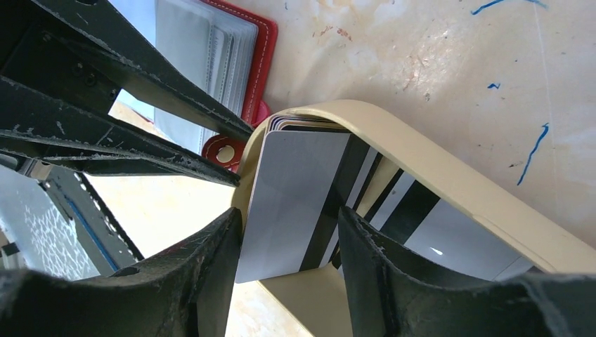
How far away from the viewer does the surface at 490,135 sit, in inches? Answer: About 4.6 in
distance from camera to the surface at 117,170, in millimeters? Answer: About 141 mm
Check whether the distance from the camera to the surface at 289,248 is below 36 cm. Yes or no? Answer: Yes
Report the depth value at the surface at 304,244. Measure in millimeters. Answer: About 151 mm
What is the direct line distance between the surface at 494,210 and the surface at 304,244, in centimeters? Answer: About 8.6 cm
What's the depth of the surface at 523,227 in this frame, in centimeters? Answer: About 9.1 cm
